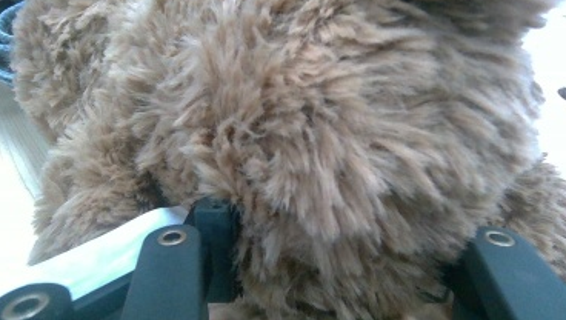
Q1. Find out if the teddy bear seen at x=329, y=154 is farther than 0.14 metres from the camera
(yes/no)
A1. no

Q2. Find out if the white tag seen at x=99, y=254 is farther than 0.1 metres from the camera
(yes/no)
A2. no

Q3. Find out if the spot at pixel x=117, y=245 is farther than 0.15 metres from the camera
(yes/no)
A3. no

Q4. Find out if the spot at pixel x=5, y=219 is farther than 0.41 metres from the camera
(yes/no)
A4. no

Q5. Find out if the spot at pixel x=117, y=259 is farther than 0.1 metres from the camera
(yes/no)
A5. no

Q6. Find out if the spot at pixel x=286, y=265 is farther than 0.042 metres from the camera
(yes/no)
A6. yes

